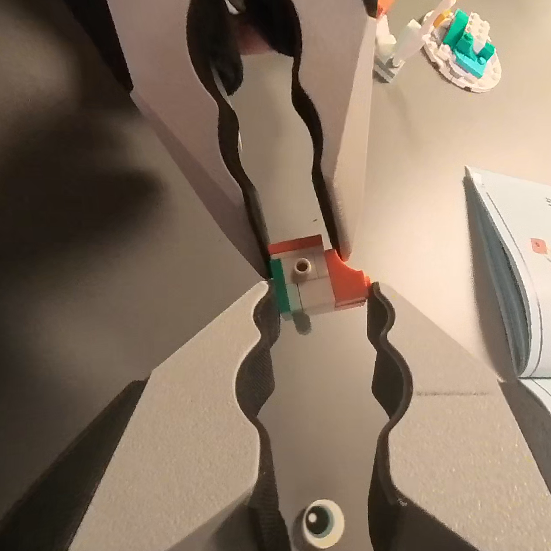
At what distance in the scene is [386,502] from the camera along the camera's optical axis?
68 millimetres

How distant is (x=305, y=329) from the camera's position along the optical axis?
176 mm

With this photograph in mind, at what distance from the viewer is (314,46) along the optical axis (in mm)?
132

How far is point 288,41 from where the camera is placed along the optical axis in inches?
6.23

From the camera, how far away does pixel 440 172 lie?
26.3cm

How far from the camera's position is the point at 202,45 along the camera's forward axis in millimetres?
149

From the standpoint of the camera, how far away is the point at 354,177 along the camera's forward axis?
136mm

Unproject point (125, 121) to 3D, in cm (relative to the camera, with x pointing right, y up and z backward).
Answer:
(-5.8, 6.0, -21.0)

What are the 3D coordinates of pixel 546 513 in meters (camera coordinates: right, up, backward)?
(0.040, -0.035, -0.061)

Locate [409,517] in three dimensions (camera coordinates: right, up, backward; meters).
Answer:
(0.020, -0.036, -0.064)

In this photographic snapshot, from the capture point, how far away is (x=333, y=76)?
131 mm

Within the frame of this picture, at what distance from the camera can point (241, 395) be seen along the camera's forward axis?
9.3 centimetres
